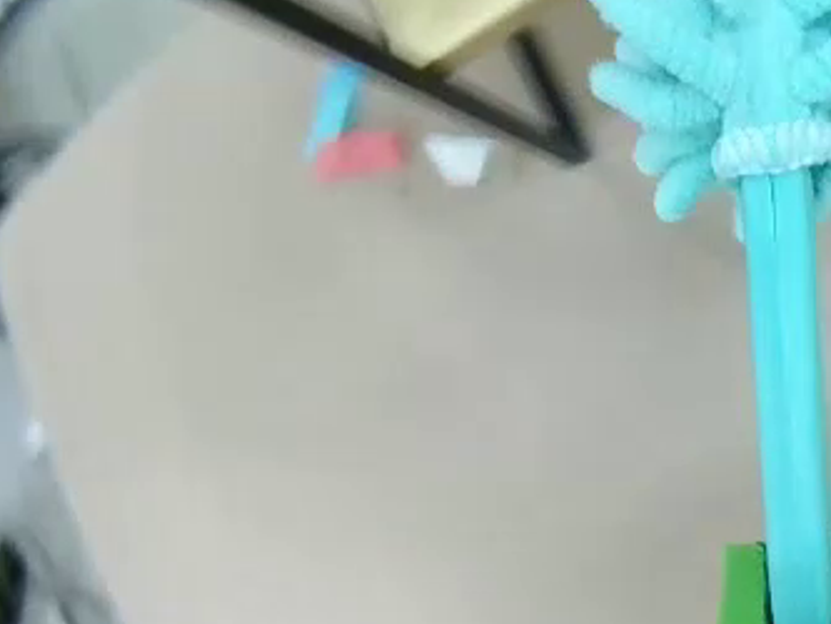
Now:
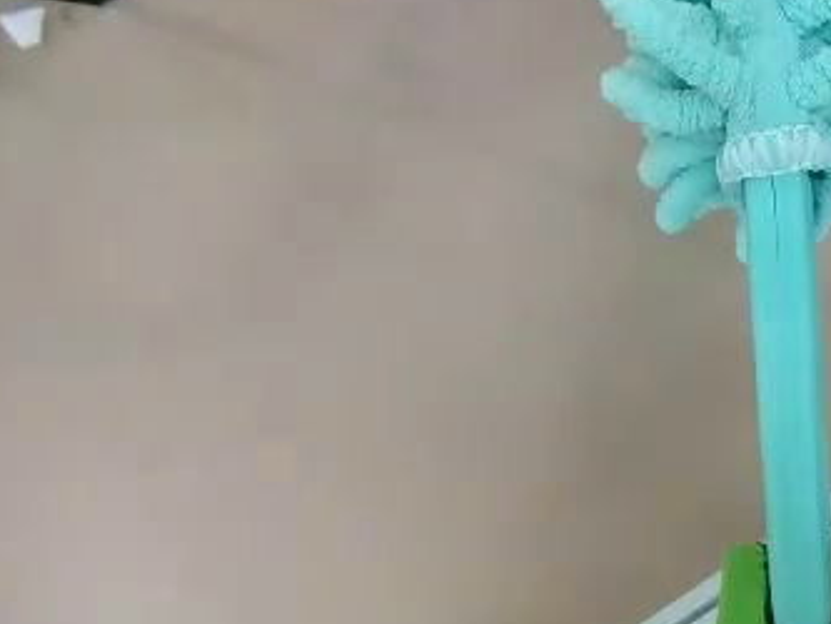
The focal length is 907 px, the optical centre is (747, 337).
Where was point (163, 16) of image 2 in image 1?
[641, 197]
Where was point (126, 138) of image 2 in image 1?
[576, 313]
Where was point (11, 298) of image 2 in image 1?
[389, 439]
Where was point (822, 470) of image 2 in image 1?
moved
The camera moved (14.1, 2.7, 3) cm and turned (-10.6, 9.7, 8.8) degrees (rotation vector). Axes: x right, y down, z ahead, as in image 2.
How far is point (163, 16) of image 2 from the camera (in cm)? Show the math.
In image 1: (641, 197)
Lens distortion: too large to triangulate
Depth ≈ 33.7 cm
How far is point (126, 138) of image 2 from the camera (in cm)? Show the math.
In image 1: (576, 313)
Lens distortion: too large to triangulate
Depth ≈ 34.7 cm
